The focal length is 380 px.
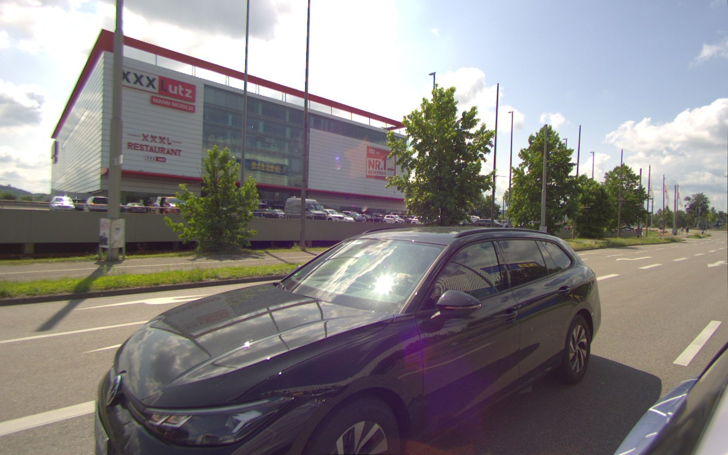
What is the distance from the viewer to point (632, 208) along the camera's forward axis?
166 feet

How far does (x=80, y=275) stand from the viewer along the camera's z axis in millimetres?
9227

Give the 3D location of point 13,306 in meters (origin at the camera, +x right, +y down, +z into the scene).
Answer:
(-6.08, 1.42, 6.61)

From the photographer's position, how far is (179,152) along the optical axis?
67.8 metres

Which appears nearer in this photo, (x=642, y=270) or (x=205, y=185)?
(x=642, y=270)

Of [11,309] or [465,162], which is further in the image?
[465,162]

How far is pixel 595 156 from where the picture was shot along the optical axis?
63279mm

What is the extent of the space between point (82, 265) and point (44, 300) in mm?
3873

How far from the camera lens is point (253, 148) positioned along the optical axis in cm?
7737

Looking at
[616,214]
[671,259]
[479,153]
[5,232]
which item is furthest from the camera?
[616,214]

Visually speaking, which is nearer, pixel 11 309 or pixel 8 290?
pixel 11 309

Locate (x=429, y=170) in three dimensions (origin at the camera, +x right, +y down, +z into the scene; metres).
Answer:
(4.48, -3.20, 23.96)

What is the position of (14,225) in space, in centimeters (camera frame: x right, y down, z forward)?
(-1324, 9, 1446)

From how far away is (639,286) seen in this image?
9.34 metres

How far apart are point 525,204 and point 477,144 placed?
44.8 feet

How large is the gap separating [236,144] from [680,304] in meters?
76.3

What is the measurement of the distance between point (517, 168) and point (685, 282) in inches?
1016

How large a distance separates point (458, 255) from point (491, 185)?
2374cm

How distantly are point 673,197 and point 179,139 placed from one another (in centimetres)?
9250

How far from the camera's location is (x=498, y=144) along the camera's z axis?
90.7ft

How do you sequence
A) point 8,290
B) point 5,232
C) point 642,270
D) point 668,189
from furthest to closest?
point 668,189 > point 5,232 > point 642,270 > point 8,290

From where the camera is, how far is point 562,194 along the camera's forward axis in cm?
3381

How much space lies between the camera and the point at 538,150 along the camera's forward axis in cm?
3418
